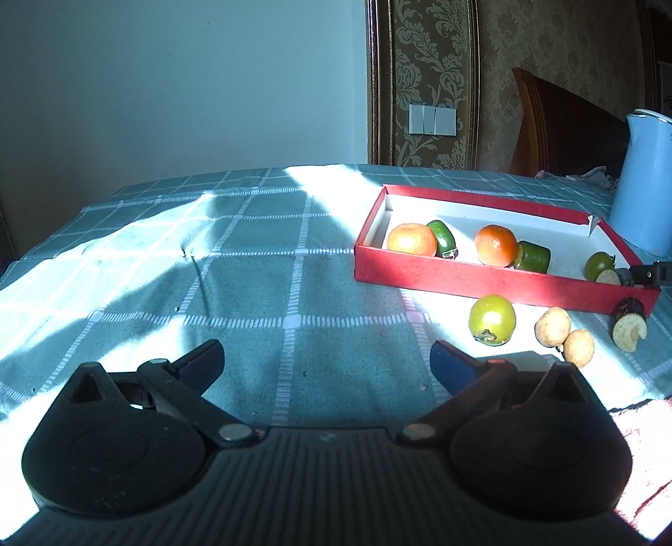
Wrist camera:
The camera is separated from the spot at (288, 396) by 16.6 cm.
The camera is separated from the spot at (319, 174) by 57.8 cm.
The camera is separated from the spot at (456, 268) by 22.6 cm.
